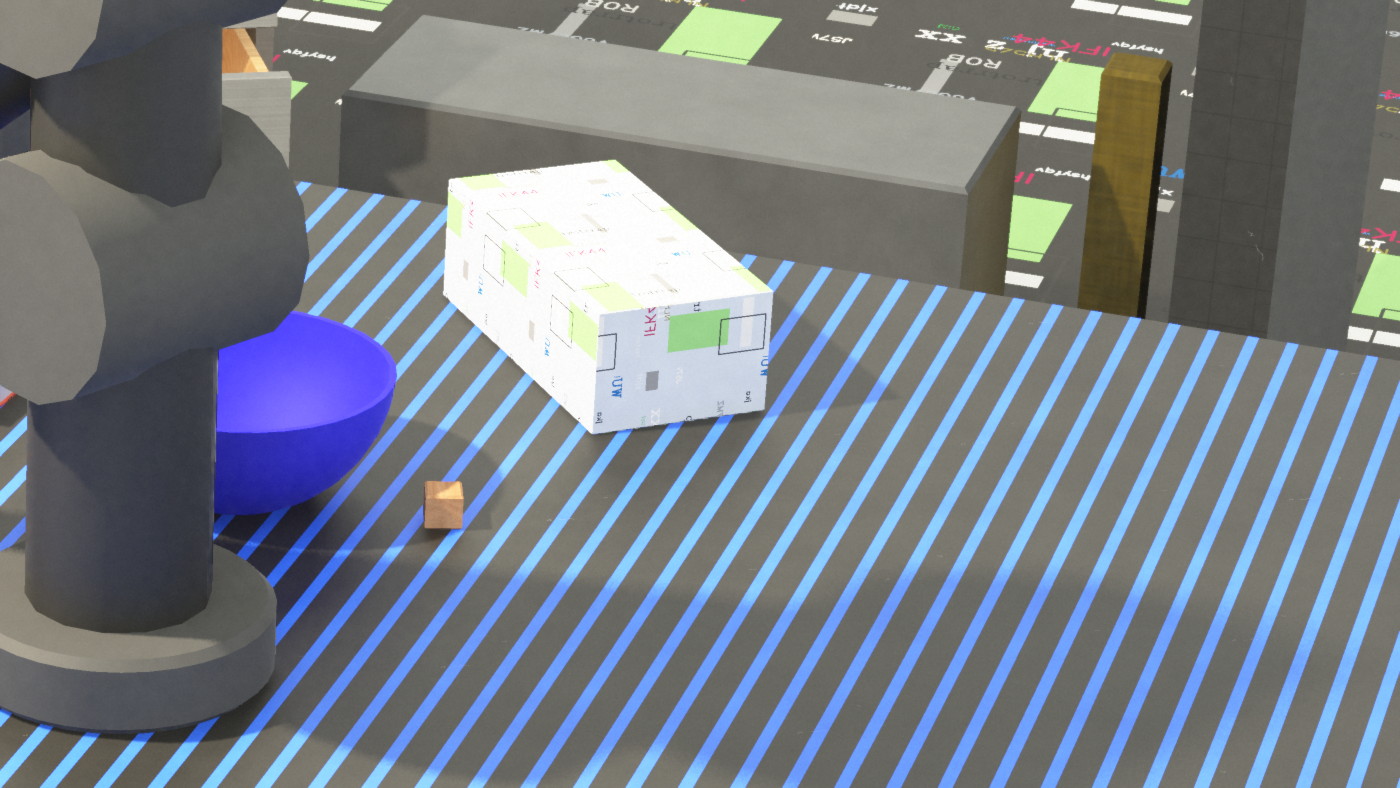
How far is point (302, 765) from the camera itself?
2.17m

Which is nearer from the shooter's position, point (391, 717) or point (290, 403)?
point (391, 717)

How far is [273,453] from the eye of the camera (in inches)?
91.72

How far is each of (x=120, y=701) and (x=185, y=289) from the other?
18.1cm

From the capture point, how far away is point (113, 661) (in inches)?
85.26

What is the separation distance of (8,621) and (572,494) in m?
0.33

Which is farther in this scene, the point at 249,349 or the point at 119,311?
the point at 249,349

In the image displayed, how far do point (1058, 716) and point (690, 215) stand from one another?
1741 millimetres

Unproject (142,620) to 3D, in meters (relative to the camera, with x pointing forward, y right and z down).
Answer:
(2.188, -0.235, 0.095)

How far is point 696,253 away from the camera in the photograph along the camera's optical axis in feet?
8.32

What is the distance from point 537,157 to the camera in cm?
397.8

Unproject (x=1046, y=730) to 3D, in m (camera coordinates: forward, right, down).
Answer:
(2.238, 0.149, 0.145)

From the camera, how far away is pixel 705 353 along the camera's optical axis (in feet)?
8.20

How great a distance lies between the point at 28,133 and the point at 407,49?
4.461ft

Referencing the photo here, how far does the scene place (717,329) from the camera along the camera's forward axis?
249.5cm

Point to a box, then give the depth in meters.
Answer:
(607, 296), 2.480 meters

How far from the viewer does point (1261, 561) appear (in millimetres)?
2407

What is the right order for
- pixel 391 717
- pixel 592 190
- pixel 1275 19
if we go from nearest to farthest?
pixel 391 717 → pixel 592 190 → pixel 1275 19
